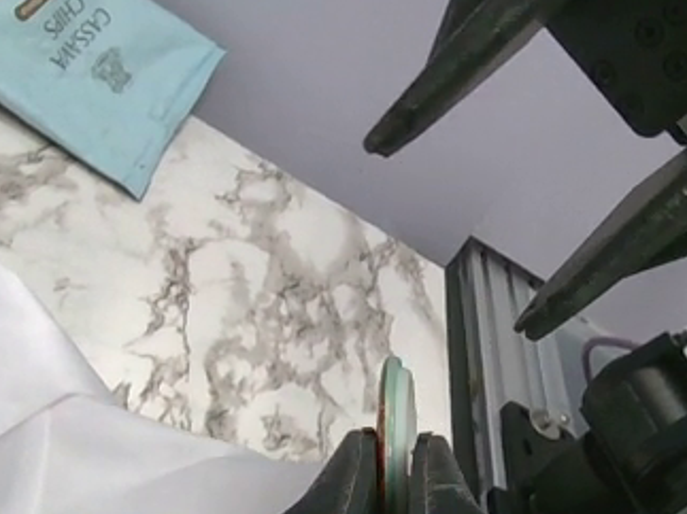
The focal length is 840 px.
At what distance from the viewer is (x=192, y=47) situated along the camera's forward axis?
25.86 inches

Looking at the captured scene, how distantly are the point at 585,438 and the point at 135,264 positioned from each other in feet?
0.955

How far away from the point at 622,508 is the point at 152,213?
0.345 m

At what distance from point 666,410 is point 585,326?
0.369 meters

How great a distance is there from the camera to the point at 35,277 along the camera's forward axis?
0.445 m

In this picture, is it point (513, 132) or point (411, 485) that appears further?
point (513, 132)

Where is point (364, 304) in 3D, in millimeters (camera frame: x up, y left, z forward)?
(-35, -16, 608)

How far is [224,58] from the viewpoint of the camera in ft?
2.307

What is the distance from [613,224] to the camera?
0.148 meters

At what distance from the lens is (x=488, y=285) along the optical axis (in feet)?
2.477

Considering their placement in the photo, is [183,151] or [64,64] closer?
[64,64]

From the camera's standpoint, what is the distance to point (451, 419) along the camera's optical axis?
0.565 m

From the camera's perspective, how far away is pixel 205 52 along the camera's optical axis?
66.3cm

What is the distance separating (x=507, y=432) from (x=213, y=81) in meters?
0.370

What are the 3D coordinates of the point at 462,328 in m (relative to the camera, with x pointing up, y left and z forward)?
(-0.060, -0.100, 0.689)

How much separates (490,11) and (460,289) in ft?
2.036

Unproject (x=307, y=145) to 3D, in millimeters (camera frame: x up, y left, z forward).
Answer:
(95, 29, 741)

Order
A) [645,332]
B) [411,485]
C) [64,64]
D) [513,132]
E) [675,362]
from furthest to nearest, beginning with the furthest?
[645,332], [513,132], [64,64], [675,362], [411,485]

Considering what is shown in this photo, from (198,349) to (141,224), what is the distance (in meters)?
0.100

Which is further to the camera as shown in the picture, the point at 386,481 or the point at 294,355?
the point at 294,355

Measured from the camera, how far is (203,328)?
1.603 feet

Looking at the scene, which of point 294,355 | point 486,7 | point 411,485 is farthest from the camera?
point 294,355

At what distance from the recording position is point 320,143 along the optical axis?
73.8 centimetres
